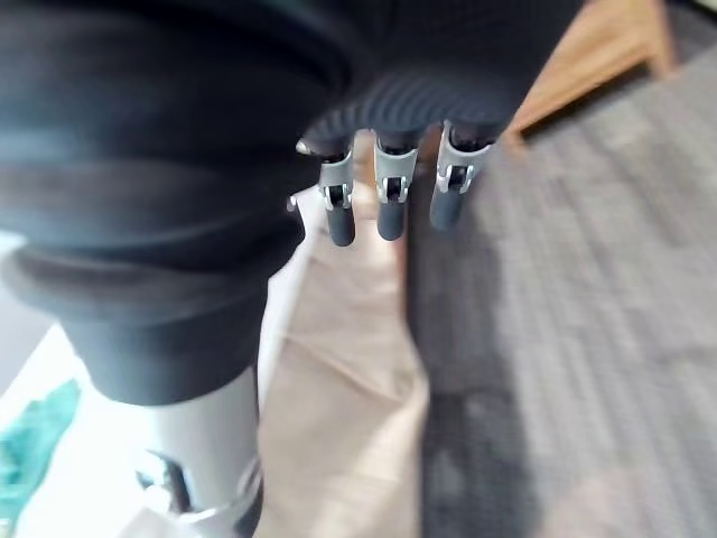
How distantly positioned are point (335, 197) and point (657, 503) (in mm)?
556

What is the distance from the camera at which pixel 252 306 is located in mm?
77

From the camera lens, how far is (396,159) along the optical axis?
15.4 cm

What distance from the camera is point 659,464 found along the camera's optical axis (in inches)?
17.42

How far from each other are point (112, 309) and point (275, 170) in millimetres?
37

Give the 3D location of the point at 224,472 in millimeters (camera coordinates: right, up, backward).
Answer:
(-33, -52, -99)

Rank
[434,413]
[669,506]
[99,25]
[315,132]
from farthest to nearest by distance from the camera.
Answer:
[434,413], [669,506], [315,132], [99,25]

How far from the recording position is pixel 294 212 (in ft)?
0.245

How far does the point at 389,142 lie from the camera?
0.477 ft

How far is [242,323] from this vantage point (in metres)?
0.077

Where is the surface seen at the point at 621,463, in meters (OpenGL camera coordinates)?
(0.368, -0.234, -0.465)

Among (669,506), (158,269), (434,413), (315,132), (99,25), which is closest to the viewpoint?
(99,25)

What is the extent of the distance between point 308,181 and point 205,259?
0.081 feet

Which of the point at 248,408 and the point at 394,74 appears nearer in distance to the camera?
the point at 394,74

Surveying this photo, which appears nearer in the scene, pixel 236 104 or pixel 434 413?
pixel 236 104

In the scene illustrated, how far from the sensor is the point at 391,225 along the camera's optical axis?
0.646 ft

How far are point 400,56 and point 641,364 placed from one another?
64.7 centimetres

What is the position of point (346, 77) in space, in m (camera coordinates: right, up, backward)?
(0.001, 0.035, -0.060)

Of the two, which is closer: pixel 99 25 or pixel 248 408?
pixel 99 25

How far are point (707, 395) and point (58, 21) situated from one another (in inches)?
26.51

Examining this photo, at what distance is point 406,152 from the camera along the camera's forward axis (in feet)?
0.495

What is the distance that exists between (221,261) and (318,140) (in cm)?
8.2

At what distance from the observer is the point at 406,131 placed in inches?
5.22
